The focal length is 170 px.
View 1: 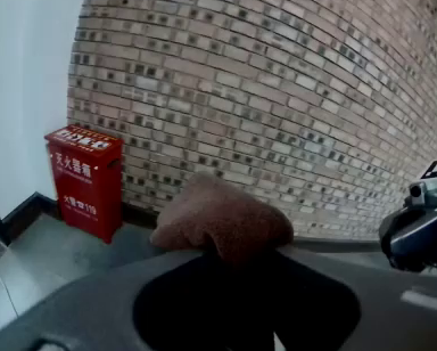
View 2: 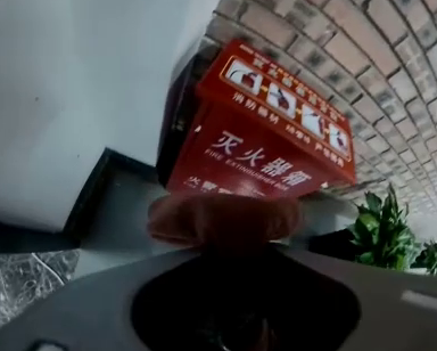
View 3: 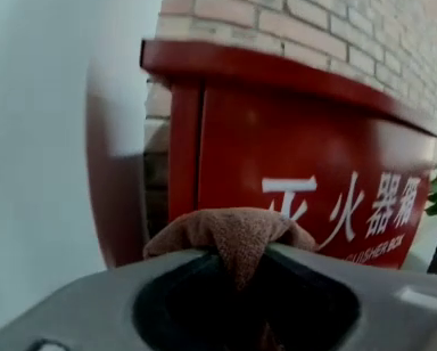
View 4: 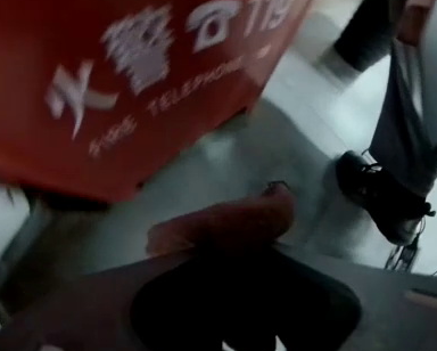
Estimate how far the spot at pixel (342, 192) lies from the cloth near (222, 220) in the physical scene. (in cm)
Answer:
39.6
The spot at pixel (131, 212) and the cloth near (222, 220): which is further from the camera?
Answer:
spot at pixel (131, 212)
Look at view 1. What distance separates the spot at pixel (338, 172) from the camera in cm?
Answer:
93.1
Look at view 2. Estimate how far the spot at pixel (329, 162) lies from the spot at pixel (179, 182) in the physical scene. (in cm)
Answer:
47.3
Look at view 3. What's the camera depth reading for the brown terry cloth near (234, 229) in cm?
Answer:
8.7
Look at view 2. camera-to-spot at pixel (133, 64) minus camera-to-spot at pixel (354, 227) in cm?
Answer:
-29.2
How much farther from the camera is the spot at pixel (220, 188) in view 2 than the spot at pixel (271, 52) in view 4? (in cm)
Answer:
35.7
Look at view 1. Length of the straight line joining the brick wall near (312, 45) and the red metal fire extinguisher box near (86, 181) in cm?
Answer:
126.3
